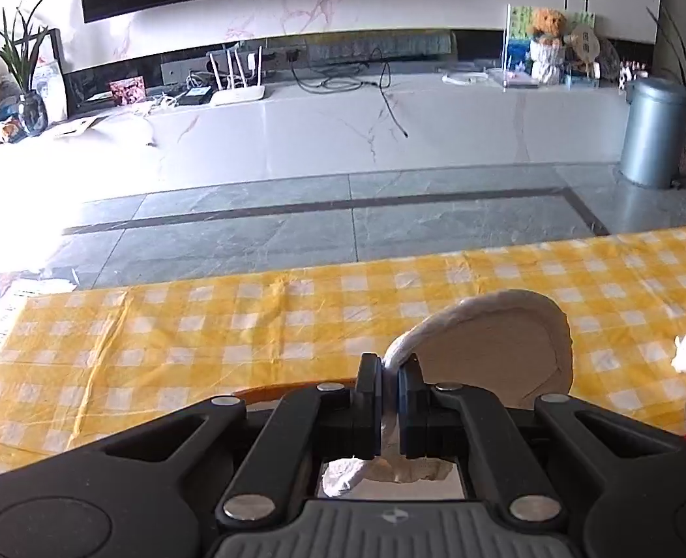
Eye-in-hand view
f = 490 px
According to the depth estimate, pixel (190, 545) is 0.05 meters from the camera.
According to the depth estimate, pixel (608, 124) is 1.63 meters from the camera.
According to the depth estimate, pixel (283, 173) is 1.72 meters from the camera.
